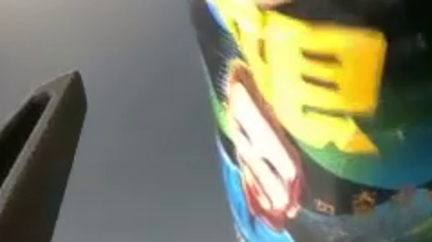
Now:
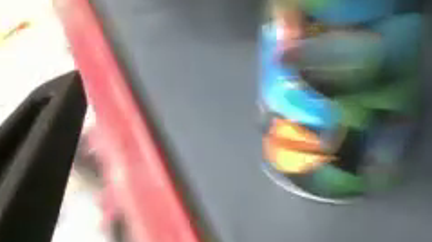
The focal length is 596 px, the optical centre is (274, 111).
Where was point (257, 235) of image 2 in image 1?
out of view
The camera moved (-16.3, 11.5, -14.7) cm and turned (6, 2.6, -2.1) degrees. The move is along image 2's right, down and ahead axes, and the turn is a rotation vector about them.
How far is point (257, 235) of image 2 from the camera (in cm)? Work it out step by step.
Same point in image 1: out of view, so can't triangulate
Depth ≈ 25.9 cm
